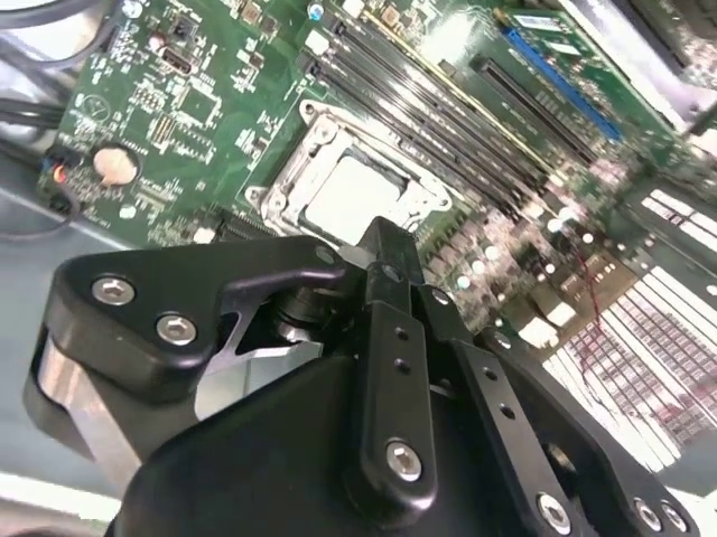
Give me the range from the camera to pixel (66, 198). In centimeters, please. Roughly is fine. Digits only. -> 23
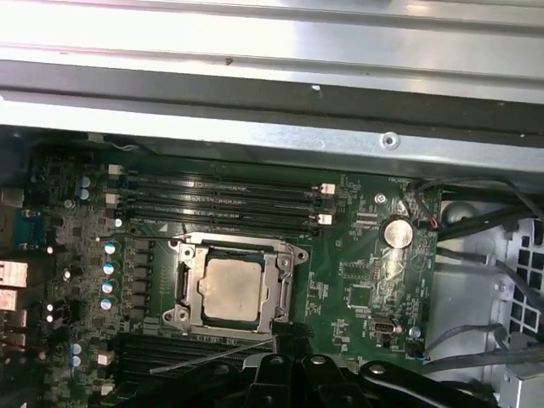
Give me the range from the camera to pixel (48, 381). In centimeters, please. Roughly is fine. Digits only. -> 26
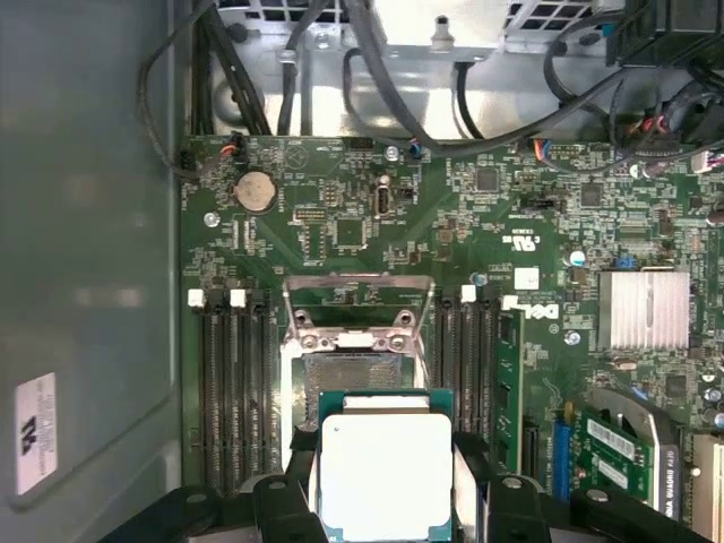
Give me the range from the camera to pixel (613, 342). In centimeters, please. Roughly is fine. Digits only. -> 24
